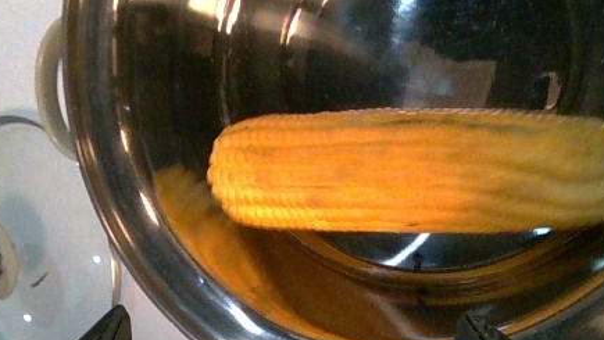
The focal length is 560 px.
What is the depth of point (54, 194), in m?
0.453
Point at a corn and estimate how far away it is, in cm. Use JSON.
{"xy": [376, 170], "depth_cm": 20.5}
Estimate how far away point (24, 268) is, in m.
0.485
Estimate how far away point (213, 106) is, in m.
0.286
